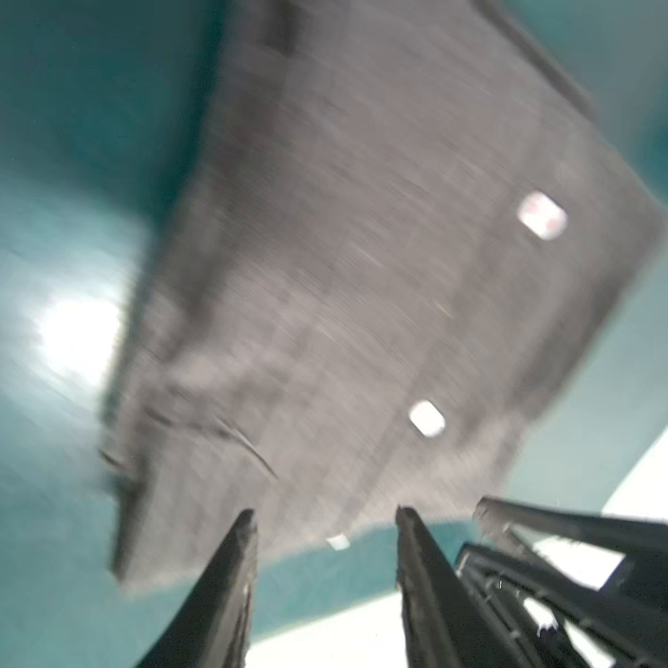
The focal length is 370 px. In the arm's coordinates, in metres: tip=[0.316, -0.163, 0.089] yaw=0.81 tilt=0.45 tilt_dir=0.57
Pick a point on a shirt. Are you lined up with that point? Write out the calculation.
Shirt: pixel (376, 289)
Spot straight below the gripper: (246, 377)
Gap right in the picture: about 0.054 m
Gap up in the picture: about 0.028 m
Picture right, in the arm's axes = (cos(yaw), sin(yaw)) = (cos(0.81), sin(0.81)) = (0.689, 0.724)
Picture up, in the arm's axes = (-sin(yaw), cos(yaw)) = (-0.724, 0.689)
Move = gap right * picture right + gap up * picture up = 0.054 * (0.689, 0.724) + 0.028 * (-0.724, 0.689) = (0.017, 0.058) m
Goal = tip + move = (0.316, -0.163) + (0.017, 0.058) = (0.333, -0.105) m
Distance to move = sqrt(0.017^2 + 0.058^2) = 0.060 m
Lined up (within 0.02 m)? 0.060 >= 0.02, so no
